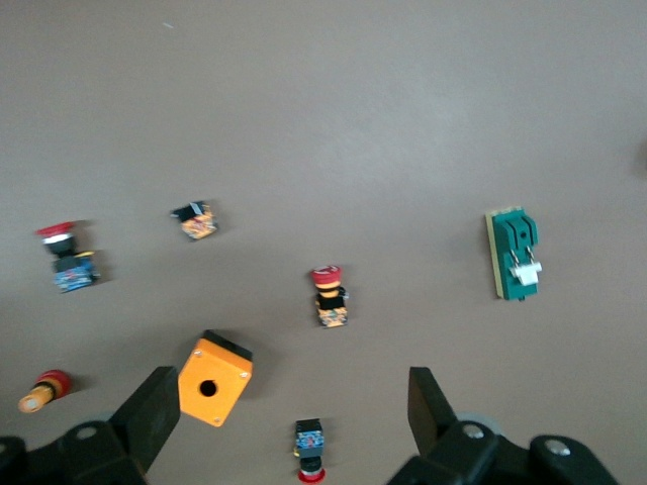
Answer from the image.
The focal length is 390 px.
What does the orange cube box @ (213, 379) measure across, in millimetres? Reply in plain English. The true width of the orange cube box @ (213, 379) is 73 millimetres.
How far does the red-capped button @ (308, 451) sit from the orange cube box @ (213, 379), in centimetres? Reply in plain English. The distance separating the orange cube box @ (213, 379) and the red-capped button @ (308, 451) is roughly 17.4 centimetres.
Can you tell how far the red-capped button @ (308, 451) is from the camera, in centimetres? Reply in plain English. In this image, the depth of the red-capped button @ (308, 451) is roughly 52.4 centimetres.
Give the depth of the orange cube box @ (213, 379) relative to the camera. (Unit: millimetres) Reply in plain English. The distance between the lens and the orange cube box @ (213, 379) is 457 millimetres.
